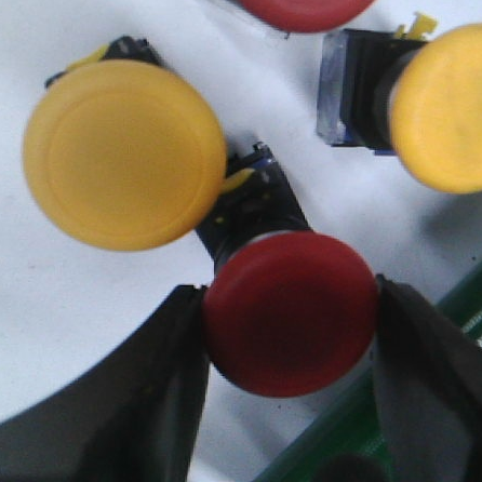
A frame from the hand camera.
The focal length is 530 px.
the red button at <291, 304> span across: 39 mm
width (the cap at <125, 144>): 38 mm
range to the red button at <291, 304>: 114 mm
